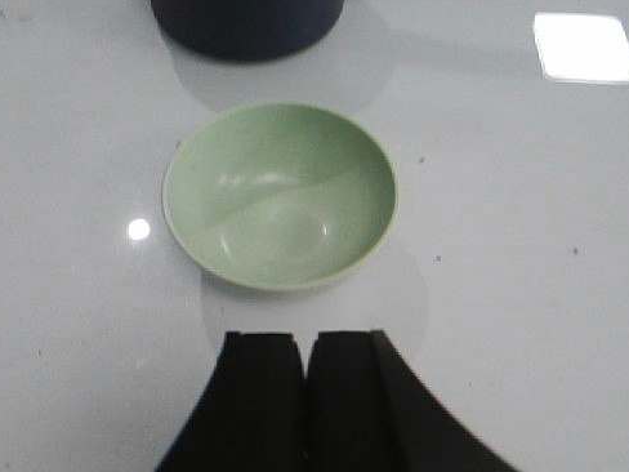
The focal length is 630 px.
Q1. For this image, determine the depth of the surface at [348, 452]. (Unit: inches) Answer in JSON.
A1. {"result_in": 3.4}

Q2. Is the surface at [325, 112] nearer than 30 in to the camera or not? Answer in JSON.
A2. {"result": true}

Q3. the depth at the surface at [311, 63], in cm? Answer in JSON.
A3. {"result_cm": 50.4}

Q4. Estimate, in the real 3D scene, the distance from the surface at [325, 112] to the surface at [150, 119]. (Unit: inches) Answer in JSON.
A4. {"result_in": 5.6}

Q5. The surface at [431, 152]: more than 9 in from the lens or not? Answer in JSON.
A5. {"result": true}

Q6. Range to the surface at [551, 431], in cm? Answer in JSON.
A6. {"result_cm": 35.8}

